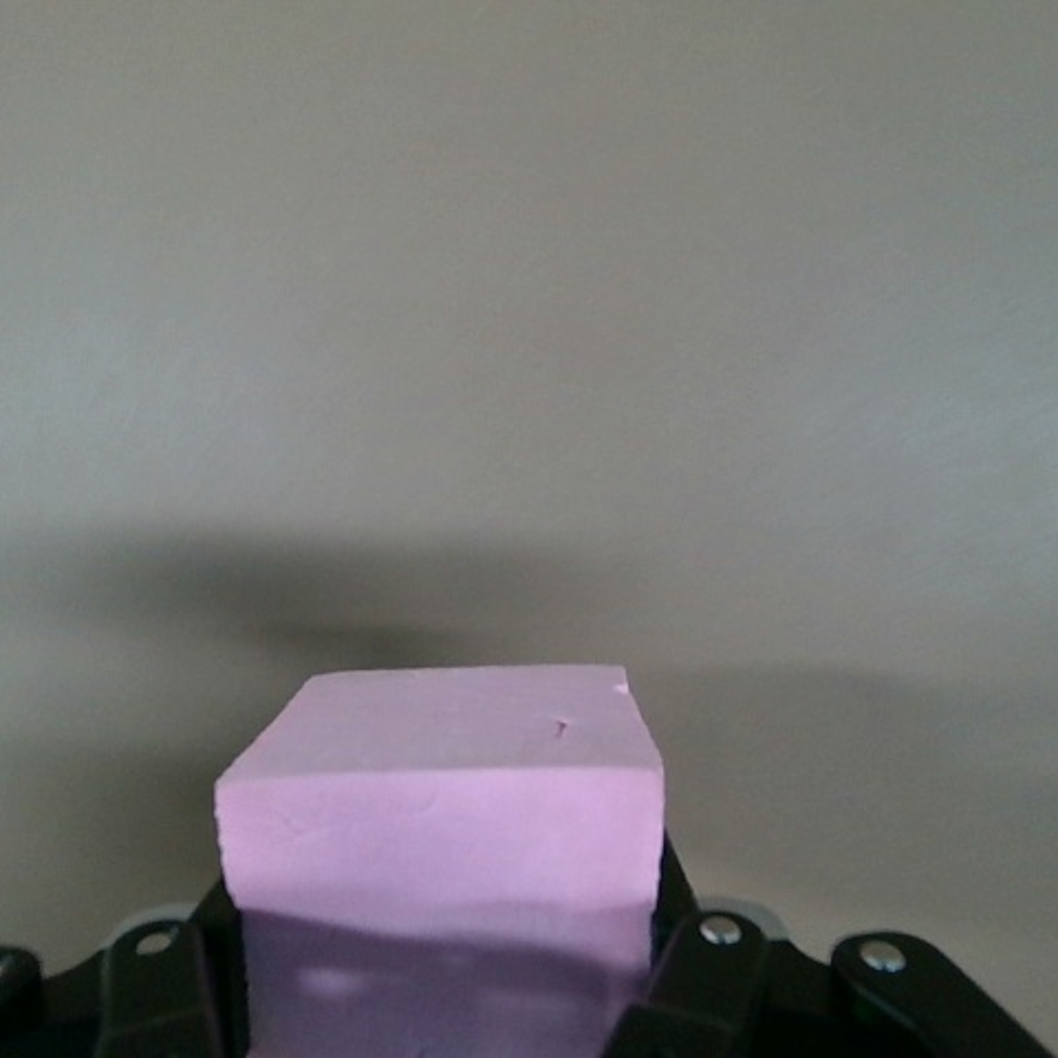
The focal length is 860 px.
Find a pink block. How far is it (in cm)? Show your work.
Pixel: (441, 832)
Opposite edges: (223, 861), (657, 861)
Size in the image = 657 - 223 = 434 px
True size ≈ 6.6 cm
Distance = focal length · true size / size in the image = 860 · 6.6 / 434 = 13.1 cm
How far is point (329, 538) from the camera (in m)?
0.310
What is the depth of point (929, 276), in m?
0.270
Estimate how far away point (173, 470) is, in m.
0.320
